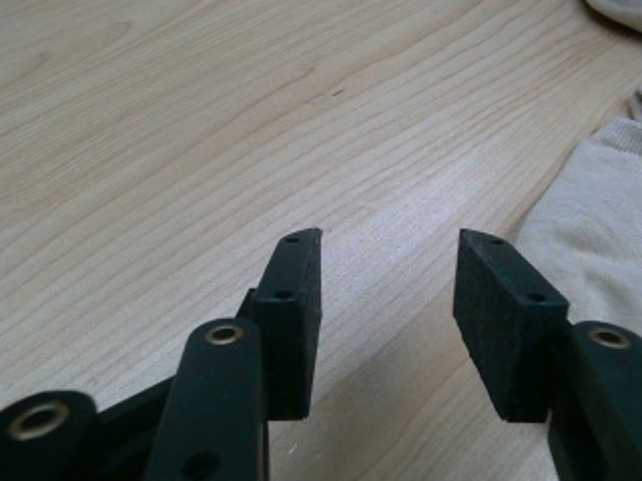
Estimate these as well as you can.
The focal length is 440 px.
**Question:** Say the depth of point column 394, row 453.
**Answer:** 4.6 in, roughly.

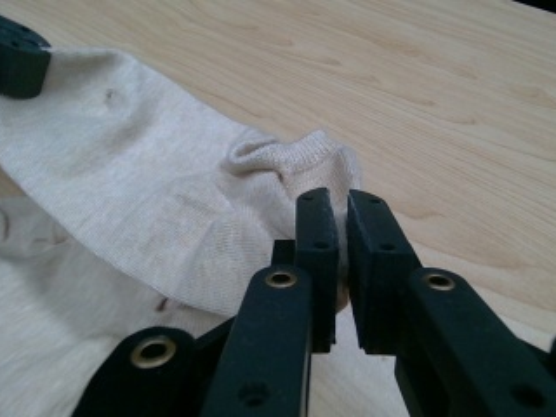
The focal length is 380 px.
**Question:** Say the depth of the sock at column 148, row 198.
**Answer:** 5.1 in, roughly.

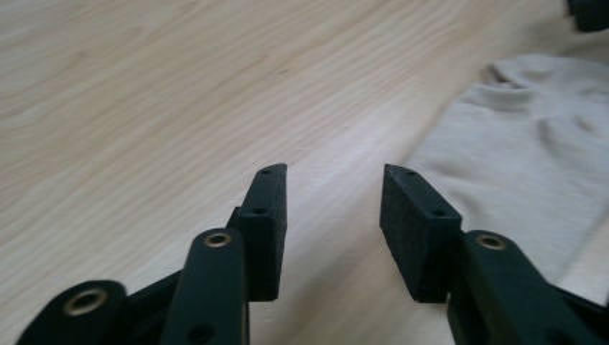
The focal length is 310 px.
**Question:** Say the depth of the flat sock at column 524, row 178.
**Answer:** 6.0 in, roughly.

